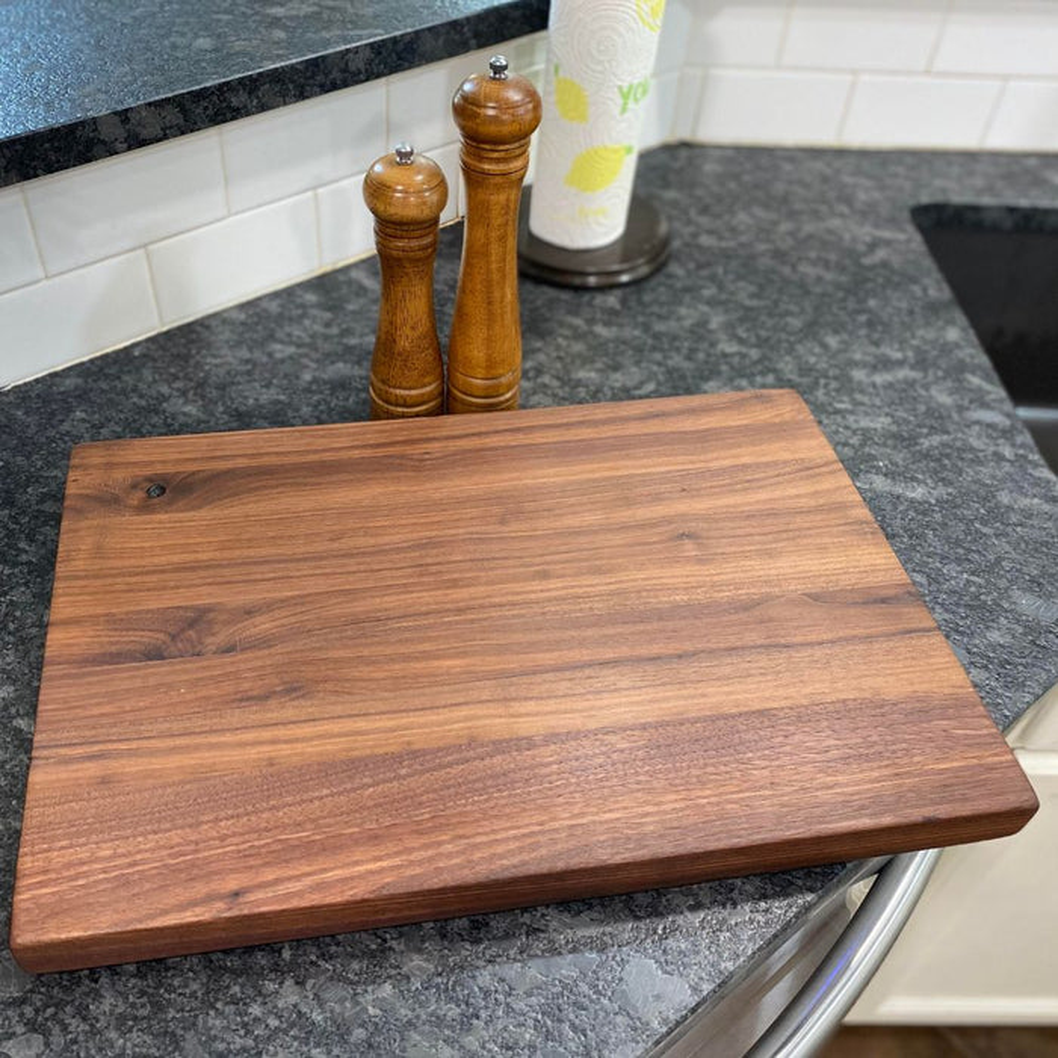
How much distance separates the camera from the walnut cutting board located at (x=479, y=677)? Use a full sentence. The walnut cutting board located at (x=479, y=677) is at a depth of 1.029m.
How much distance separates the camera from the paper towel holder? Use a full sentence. The paper towel holder is at a depth of 1.453m.
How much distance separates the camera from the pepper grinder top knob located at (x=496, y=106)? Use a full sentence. The pepper grinder top knob located at (x=496, y=106) is at a depth of 1.088m.
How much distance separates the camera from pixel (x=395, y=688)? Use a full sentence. Pixel (x=395, y=688) is at a depth of 1.021m.
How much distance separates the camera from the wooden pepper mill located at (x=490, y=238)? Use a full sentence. The wooden pepper mill located at (x=490, y=238) is at a depth of 1.154m.
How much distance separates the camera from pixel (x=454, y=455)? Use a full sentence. Pixel (x=454, y=455) is at a depth of 1.172m.
